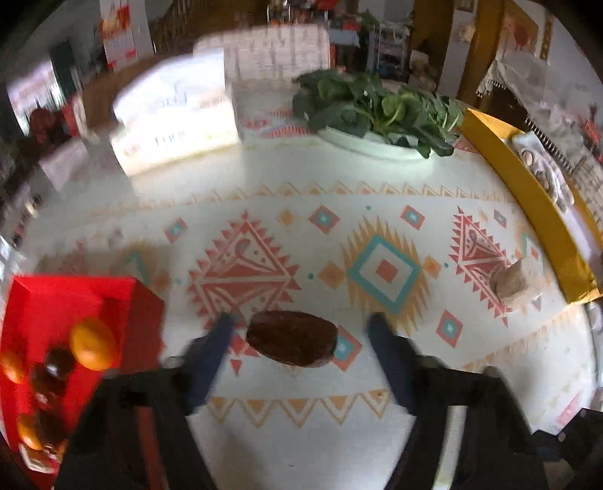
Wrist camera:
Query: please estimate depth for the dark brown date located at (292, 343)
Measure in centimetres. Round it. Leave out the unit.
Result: 9
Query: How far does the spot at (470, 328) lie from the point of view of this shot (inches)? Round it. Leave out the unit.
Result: 5
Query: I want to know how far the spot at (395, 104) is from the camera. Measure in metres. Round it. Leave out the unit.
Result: 0.18
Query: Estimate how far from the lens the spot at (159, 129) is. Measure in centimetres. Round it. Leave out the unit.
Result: 17
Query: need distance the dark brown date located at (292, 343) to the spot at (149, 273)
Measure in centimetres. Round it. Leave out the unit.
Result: 12
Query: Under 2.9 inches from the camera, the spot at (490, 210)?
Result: nope
